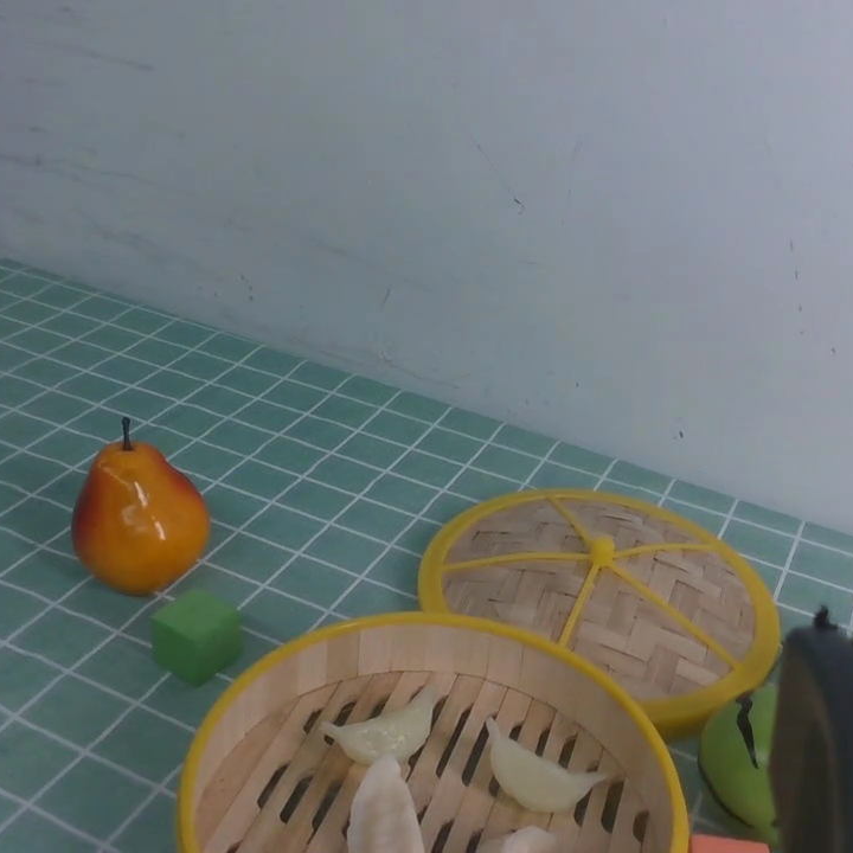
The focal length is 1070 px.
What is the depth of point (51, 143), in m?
1.04
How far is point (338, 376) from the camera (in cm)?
96.1
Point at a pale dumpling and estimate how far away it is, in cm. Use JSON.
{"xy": [380, 797], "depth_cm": 48.9}
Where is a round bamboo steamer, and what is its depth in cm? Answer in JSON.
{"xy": [575, 564], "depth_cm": 67.2}
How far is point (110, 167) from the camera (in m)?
1.01
